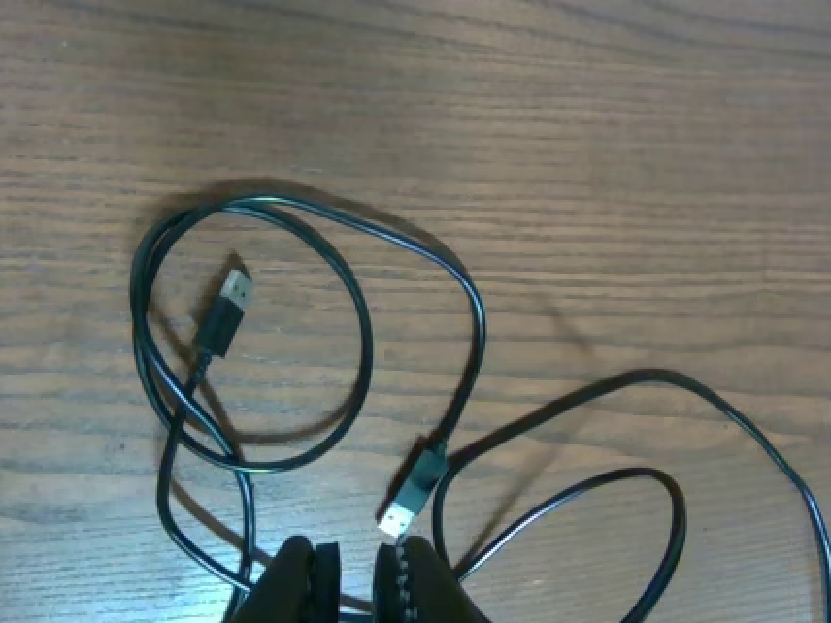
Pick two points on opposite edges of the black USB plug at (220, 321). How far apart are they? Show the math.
Real size ≈ 3.5 cm
Endpoints: (207, 351), (243, 271)
Size in pixels = √((243 − 207)² + (351 − 271)²) = 88 px
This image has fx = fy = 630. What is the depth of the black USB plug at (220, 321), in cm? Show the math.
Distance = focal length × real size ÷ size in pixels = 630 × 3.5 ÷ 88 = 25.1 cm
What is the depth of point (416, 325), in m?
0.28
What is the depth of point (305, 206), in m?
0.26
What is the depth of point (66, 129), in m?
0.24
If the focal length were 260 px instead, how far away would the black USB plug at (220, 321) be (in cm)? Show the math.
Distance = focal length × real size ÷ size in pixels = 260 × 3.5 ÷ 88 = 10.3 cm
